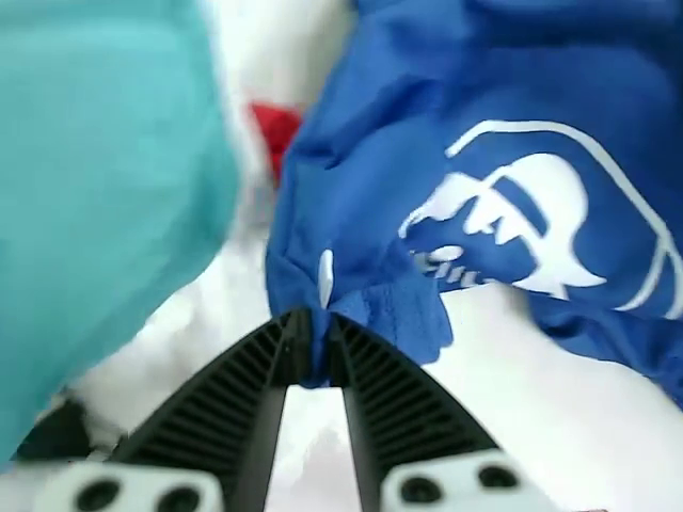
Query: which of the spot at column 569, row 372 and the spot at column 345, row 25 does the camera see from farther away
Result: spot at column 569, row 372
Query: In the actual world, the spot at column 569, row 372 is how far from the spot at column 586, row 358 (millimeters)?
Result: 11
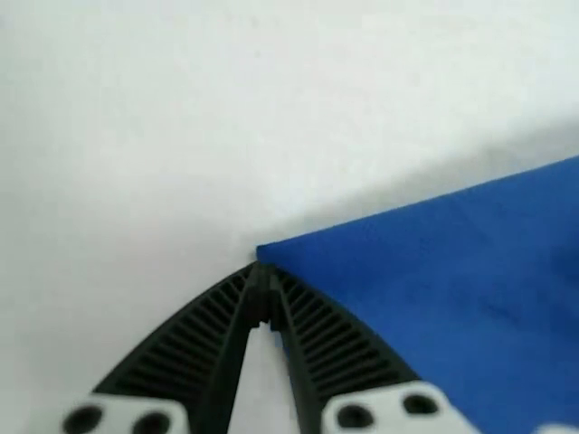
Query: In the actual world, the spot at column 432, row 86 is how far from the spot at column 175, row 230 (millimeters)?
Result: 96
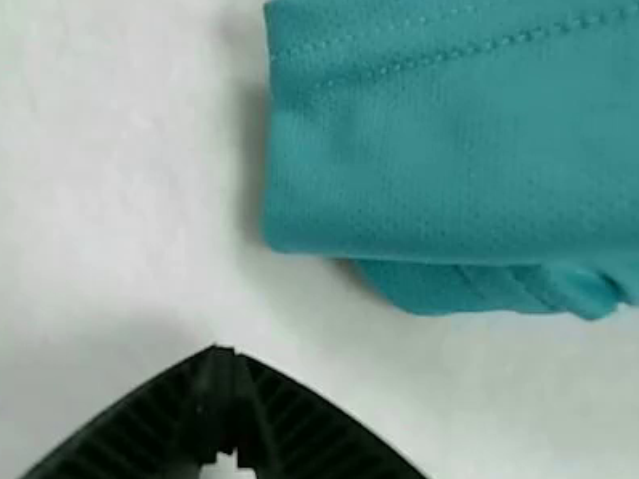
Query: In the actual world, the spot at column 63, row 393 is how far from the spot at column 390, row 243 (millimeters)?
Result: 69
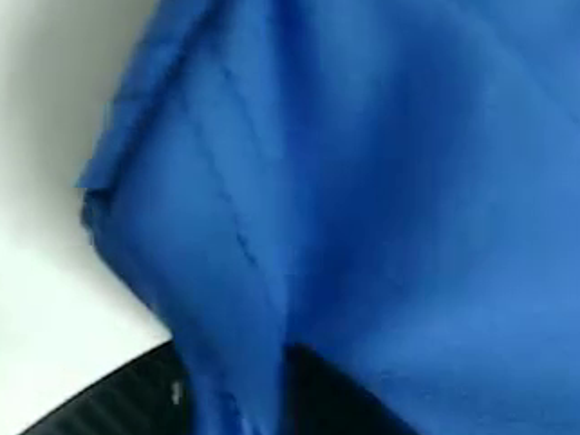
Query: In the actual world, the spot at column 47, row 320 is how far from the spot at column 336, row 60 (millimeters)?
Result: 59
